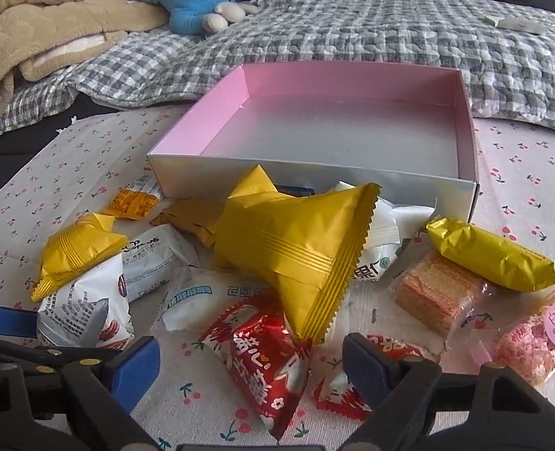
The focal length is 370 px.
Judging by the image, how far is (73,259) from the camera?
0.21m

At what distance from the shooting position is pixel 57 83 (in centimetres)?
61.5

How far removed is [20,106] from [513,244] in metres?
0.87

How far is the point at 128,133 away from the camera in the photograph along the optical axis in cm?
46.8

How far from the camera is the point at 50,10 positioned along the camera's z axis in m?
0.65

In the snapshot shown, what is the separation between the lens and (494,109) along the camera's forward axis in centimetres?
34.3

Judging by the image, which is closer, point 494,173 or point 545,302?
point 545,302

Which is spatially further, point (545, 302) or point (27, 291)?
point (27, 291)

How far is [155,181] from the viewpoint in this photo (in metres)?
0.34

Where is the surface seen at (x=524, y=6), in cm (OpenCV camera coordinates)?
(55.9, -49.7, 60.1)

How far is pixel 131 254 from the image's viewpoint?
0.830ft

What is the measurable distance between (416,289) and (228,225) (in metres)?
0.11

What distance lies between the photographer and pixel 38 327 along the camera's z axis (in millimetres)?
178

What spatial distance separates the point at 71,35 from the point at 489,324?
0.85 m

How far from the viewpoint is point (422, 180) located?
0.22 m

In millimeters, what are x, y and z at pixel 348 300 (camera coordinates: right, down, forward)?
(41, 42, 210)

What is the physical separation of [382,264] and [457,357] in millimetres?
68

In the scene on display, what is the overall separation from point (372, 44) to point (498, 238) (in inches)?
12.73

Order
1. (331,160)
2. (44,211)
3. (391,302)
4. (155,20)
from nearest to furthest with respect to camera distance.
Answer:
1. (391,302)
2. (331,160)
3. (44,211)
4. (155,20)

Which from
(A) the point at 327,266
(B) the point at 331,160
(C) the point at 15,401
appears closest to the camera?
(C) the point at 15,401

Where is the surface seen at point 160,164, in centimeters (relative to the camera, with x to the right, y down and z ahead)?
(-9.6, -5.1, 29.8)

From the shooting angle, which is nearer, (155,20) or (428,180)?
(428,180)

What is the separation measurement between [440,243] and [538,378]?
9.0cm
